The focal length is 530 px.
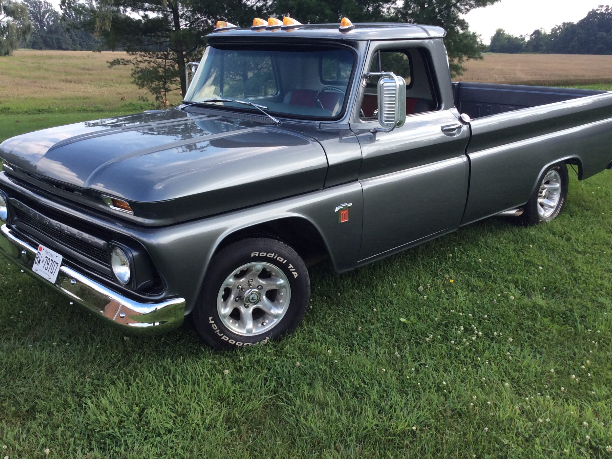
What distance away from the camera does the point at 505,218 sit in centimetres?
539

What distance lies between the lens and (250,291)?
10.3 feet

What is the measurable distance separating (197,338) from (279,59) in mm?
2027

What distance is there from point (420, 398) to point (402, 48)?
2.45 metres

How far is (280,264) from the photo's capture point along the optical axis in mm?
3168

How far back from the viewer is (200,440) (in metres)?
2.55

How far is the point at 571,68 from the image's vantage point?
1337 inches

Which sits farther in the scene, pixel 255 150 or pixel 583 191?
pixel 583 191

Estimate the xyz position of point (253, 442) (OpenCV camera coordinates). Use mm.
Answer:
(-254, 1037, 2551)

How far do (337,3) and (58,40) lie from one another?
244 feet

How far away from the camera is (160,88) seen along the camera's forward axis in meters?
15.1

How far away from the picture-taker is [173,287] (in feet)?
8.93

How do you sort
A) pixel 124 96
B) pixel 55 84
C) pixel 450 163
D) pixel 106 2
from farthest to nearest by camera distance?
1. pixel 55 84
2. pixel 124 96
3. pixel 106 2
4. pixel 450 163

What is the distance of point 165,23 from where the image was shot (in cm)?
1447

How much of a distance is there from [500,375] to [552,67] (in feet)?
121

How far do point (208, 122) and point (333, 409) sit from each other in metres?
2.12

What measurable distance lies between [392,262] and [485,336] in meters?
1.18

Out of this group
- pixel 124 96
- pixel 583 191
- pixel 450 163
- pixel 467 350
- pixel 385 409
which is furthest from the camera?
pixel 124 96

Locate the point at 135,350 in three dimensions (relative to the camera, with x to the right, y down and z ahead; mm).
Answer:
(-1056, 750, 3247)

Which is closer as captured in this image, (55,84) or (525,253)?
(525,253)

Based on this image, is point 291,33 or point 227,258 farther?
point 291,33

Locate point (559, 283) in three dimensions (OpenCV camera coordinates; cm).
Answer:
(197, 42, 408)

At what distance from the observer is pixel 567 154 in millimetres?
5032
